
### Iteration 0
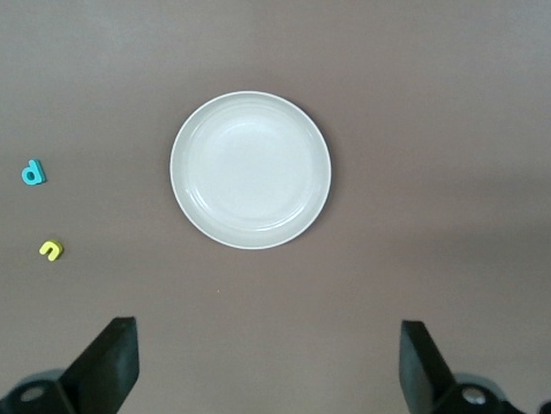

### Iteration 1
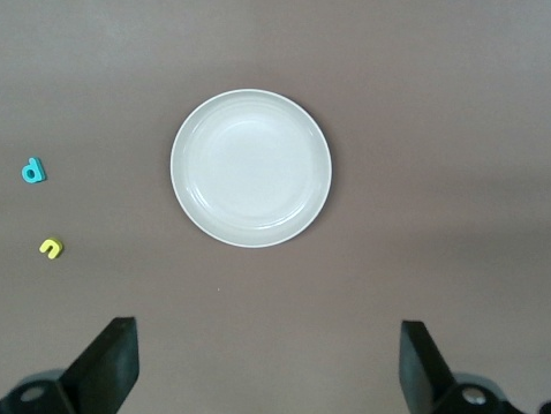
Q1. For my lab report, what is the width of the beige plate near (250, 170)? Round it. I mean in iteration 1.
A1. 20 cm

